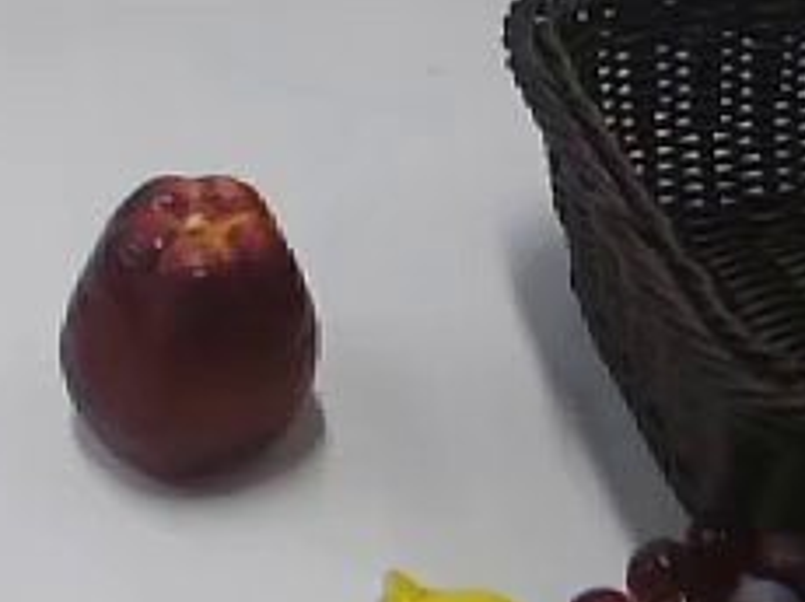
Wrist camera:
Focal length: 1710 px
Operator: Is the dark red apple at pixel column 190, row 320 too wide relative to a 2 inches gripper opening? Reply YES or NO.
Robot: YES
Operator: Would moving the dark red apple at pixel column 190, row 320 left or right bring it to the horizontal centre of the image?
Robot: Right
